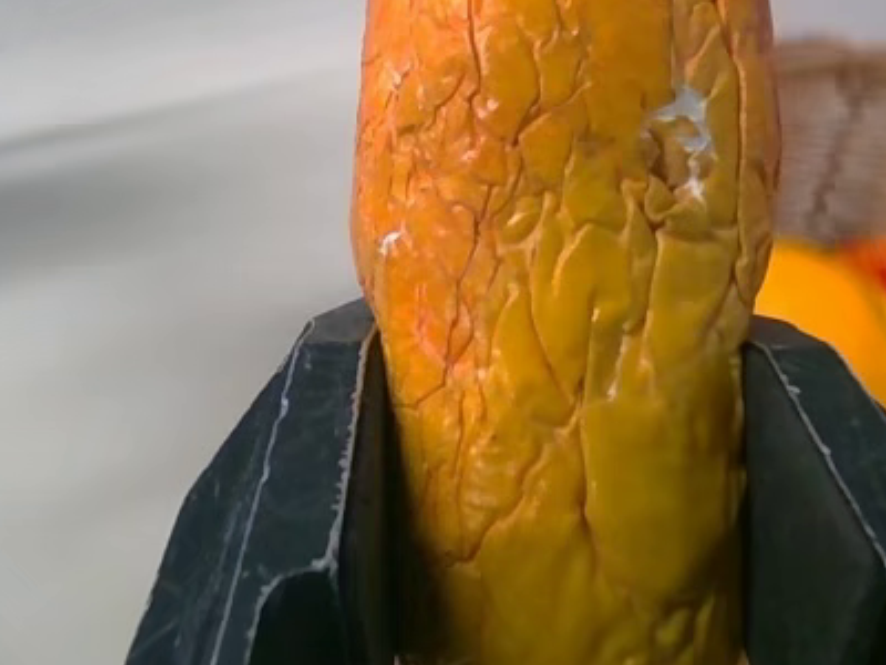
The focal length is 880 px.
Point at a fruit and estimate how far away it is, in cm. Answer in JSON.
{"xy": [557, 209], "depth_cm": 7.1}
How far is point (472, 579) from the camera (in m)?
0.07
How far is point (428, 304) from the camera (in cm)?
7.2
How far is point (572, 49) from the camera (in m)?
0.07
